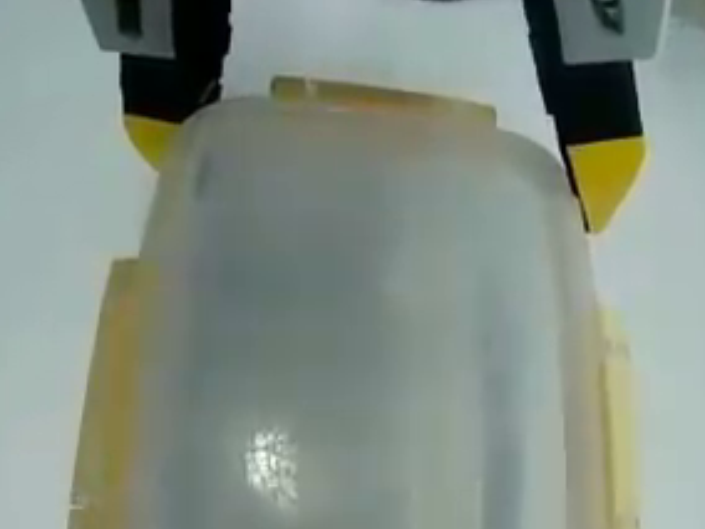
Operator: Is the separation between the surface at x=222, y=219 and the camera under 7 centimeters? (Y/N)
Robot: N
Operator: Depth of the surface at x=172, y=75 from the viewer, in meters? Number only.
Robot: 0.121
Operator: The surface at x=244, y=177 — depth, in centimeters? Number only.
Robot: 11.0
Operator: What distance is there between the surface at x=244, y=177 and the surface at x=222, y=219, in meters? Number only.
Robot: 0.011
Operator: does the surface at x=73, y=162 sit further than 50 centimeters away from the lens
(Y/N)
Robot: N
